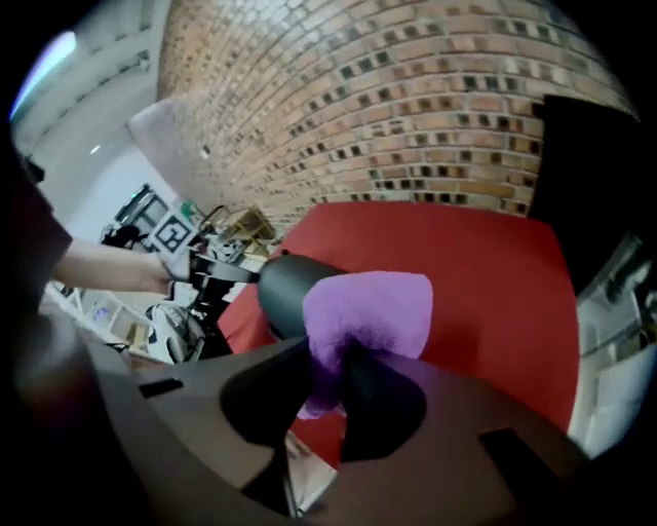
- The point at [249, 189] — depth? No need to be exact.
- It's 1.33 meters away.
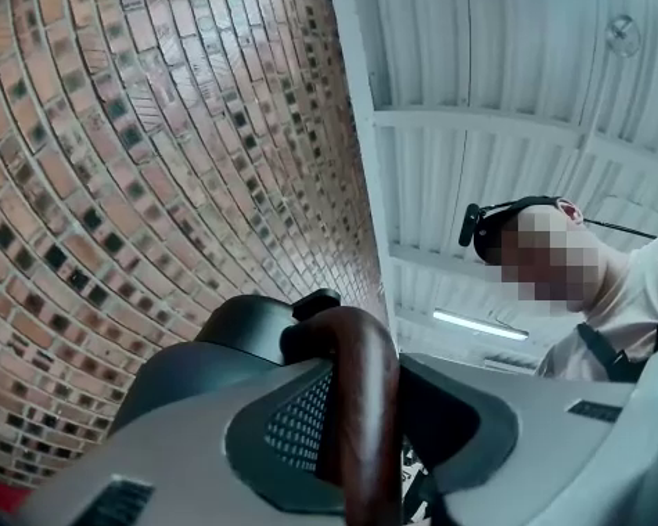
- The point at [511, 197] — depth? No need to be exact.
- It's 1.20 meters away.
